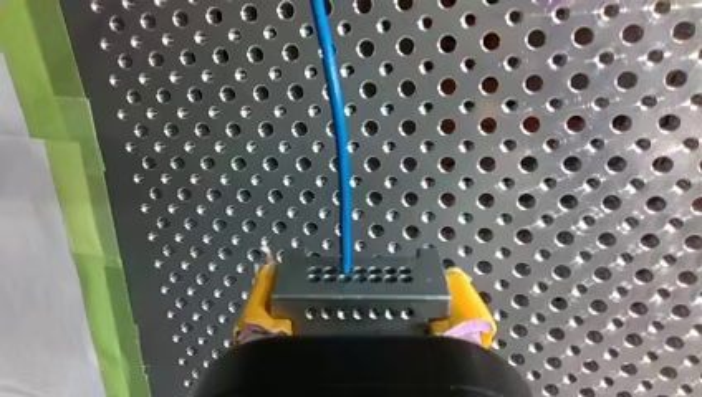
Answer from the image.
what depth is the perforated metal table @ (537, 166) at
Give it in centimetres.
It's 25.4 cm away.
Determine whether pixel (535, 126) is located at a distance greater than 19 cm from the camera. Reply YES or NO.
YES
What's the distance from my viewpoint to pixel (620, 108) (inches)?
It's roughly 9.2 in from the lens.
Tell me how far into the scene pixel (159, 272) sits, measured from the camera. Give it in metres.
Approximately 0.339 m.
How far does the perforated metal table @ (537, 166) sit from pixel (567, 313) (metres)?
My estimate is 0.089 m.
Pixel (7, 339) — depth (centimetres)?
Somewhere near 42.4 cm.
